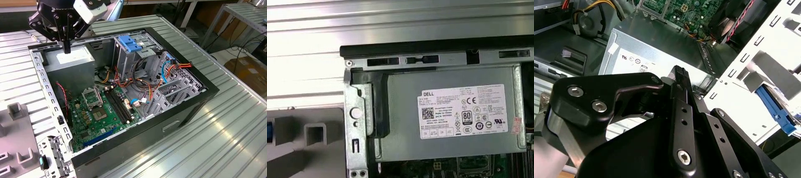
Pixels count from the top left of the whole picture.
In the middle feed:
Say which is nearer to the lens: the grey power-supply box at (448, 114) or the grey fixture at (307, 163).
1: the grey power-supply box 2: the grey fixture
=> 1
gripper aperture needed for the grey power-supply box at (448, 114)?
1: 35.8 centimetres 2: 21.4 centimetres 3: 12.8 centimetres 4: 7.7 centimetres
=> 4
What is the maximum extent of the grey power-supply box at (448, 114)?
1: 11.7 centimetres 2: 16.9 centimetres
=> 1
